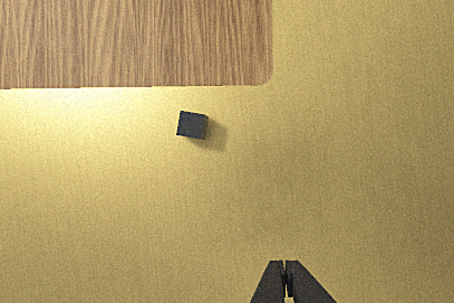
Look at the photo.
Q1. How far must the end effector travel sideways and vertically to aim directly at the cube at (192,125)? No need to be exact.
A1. That's 2 inches to the left and 3 inches up.

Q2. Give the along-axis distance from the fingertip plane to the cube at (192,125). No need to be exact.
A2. The cube at (192,125) is 3 inches ahead.

